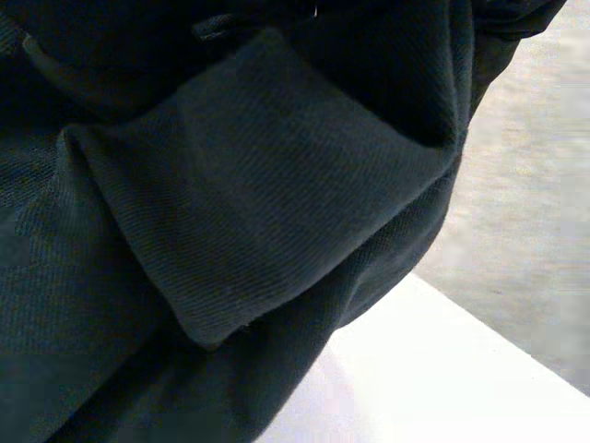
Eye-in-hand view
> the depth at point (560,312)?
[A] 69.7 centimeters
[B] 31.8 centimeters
A
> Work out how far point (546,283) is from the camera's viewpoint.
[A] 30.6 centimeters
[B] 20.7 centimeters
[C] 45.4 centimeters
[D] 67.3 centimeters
D
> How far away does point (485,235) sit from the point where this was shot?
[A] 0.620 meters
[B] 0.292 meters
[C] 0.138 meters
A
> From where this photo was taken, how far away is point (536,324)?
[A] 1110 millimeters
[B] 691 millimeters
B
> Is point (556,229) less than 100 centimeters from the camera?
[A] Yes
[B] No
A
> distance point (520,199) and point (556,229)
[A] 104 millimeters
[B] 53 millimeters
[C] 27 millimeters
A
